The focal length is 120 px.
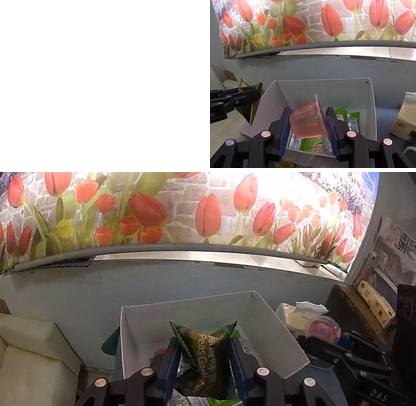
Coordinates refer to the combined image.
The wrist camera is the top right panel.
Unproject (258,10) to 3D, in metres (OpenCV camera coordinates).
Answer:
(-0.210, -0.287, 0.384)

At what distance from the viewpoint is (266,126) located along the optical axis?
1.098ft

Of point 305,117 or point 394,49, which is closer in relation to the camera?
point 305,117

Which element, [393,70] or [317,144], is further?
[393,70]

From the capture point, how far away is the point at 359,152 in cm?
5.9

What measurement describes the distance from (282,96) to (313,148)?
0.699 ft

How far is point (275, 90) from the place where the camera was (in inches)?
15.08

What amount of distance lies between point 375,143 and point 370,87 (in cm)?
23.6

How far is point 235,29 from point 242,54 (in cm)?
14.7

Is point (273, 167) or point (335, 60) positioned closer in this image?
point (273, 167)

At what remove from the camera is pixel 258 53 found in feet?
1.672

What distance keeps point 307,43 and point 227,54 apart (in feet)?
1.889

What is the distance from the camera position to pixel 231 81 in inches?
40.07

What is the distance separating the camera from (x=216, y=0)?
1.434 ft

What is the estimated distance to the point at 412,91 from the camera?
33.9cm

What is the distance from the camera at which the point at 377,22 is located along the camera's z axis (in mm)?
278

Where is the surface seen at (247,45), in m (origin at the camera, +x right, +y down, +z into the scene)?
(-0.325, -0.187, 0.527)
